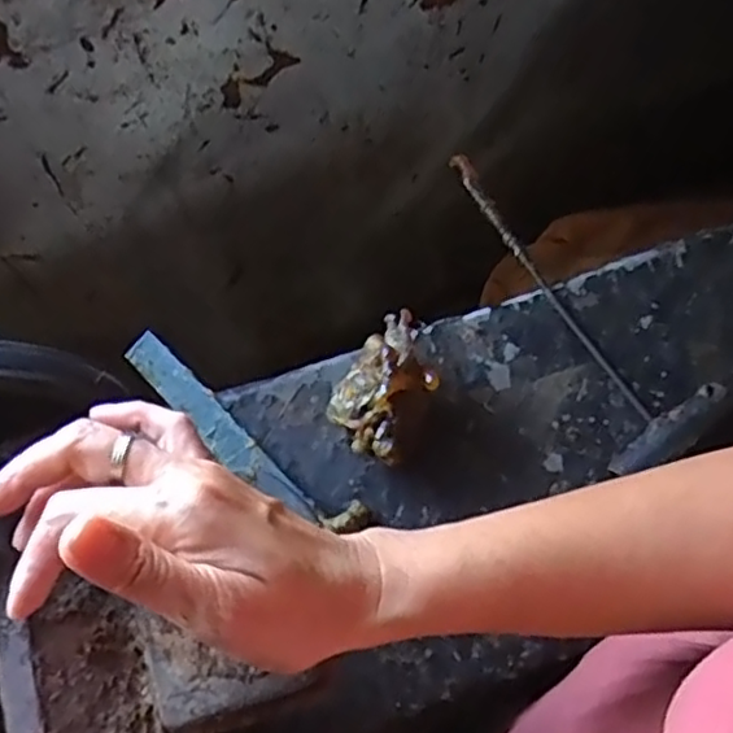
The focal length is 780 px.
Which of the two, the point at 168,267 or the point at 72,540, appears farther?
the point at 168,267

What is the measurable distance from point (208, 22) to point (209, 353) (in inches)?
18.70

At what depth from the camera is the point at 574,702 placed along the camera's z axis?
396 millimetres

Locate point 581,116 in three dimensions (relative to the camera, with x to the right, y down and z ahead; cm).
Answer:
(25.4, -29.4, 91.8)

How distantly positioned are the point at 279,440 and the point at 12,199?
405 mm

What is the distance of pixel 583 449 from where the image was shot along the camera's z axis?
1.685 ft

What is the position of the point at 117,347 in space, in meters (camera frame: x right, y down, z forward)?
(-0.301, -0.023, 0.951)

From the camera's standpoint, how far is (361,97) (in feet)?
2.575

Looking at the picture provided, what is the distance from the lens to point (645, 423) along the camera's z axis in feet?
1.677

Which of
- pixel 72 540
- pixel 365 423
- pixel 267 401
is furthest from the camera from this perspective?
pixel 267 401

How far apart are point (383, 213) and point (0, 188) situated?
436mm

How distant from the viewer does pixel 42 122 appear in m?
0.671

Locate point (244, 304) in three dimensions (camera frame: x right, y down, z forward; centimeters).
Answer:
(-15.5, -7.9, 99.6)

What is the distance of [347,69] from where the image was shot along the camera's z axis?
2.427ft

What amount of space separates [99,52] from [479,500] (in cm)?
45.6

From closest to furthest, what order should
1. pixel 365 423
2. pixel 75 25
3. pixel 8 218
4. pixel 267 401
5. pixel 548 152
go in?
1. pixel 365 423
2. pixel 267 401
3. pixel 75 25
4. pixel 8 218
5. pixel 548 152

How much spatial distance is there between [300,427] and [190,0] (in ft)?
1.143

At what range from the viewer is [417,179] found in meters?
0.943

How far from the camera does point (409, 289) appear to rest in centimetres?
108.0

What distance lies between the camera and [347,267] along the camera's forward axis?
1.024 meters

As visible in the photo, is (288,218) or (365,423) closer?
(365,423)

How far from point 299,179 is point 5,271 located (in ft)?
1.059

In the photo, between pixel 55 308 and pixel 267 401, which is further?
pixel 55 308
